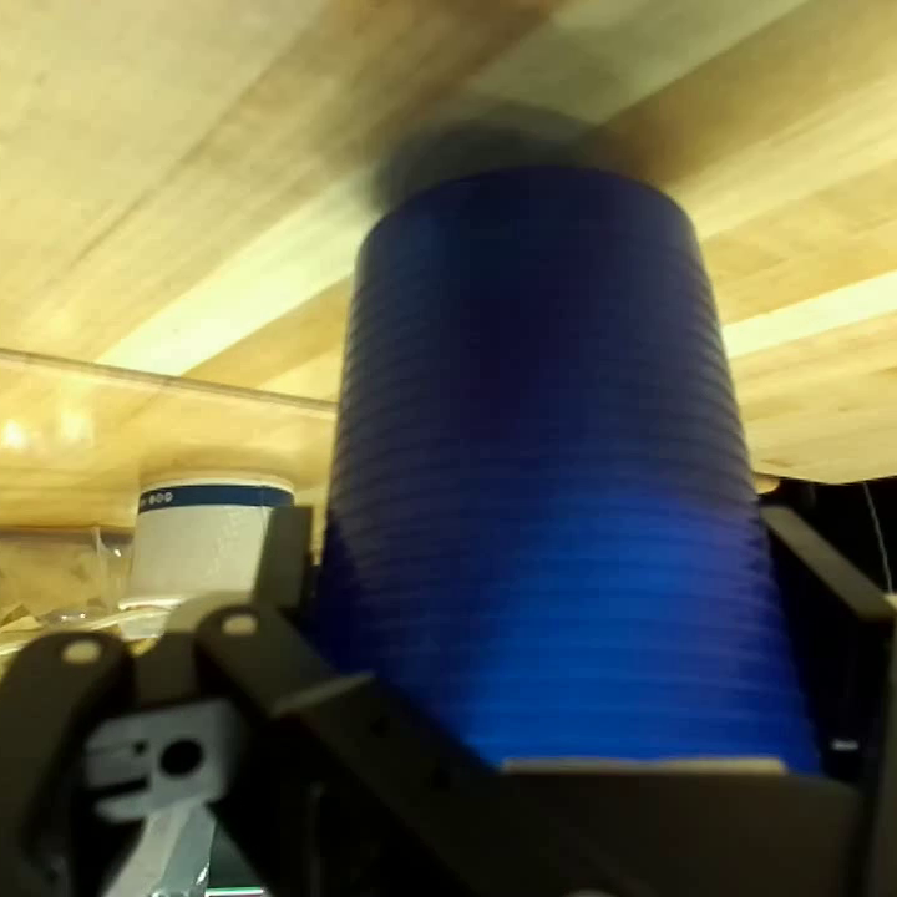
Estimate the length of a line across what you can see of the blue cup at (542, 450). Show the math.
Actual size ≈ 6.7 cm
Endpoints: (335, 446), (747, 454)
Size in the image = √((747 - 335)² + (454 - 446)²) = 412 px
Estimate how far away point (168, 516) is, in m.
0.439
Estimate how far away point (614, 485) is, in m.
0.129
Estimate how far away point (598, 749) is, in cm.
11.2
